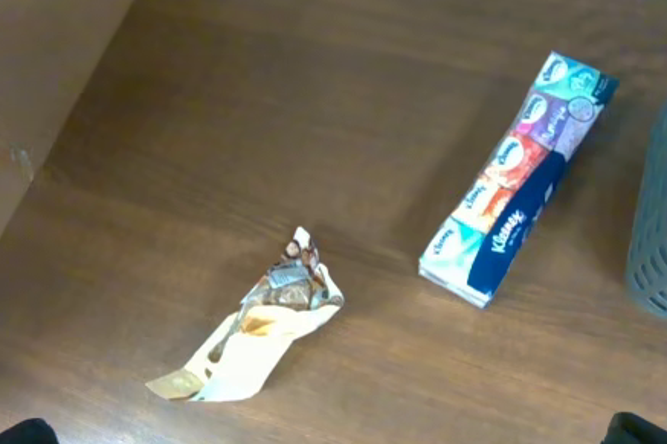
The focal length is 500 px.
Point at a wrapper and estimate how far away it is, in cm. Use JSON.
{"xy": [295, 299], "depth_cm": 45.0}
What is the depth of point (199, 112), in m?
0.616
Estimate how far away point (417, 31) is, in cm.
61.0
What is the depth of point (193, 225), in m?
0.566
